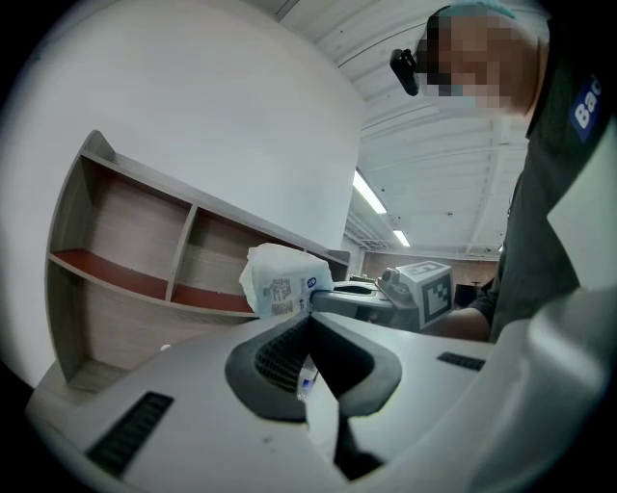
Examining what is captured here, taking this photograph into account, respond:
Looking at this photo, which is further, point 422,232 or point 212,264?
point 422,232

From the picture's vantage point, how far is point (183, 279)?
0.321 m

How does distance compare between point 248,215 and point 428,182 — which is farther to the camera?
point 428,182

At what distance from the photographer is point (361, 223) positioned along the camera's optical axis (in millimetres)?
4085

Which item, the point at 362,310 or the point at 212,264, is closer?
the point at 362,310

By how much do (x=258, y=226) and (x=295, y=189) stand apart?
29.9 centimetres

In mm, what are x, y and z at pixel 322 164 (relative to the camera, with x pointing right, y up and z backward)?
(68, 403, -667)

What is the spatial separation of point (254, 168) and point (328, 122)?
58.6 centimetres

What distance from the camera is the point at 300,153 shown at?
1.874 ft

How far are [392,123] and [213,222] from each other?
76.99 inches

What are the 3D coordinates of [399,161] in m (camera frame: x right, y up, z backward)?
(1.288, 1.194, -1.702)

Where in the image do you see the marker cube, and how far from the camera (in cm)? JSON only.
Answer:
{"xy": [430, 288], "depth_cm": 14.8}

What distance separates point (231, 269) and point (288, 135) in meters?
0.570

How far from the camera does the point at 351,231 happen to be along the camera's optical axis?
4.759 meters

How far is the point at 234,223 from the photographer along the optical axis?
0.341 m

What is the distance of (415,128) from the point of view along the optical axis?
44.84 inches

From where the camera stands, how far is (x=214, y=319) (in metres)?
0.379

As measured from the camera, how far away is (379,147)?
1.610m
